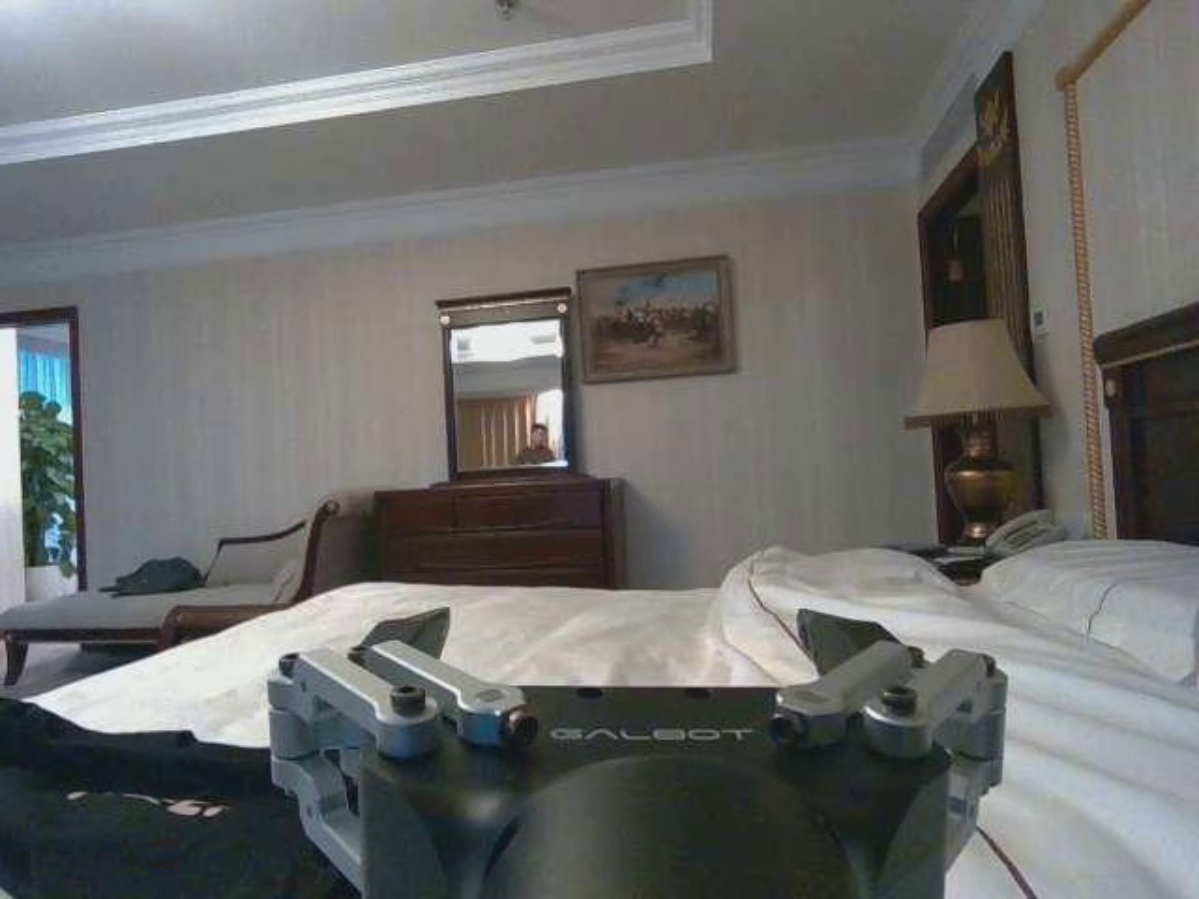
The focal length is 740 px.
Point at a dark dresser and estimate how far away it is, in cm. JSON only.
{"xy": [521, 532], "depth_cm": 339.3}
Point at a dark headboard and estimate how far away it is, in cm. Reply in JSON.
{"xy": [1147, 360], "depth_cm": 170.8}
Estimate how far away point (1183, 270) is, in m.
1.623
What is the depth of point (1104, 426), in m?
1.968
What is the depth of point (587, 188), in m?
3.880
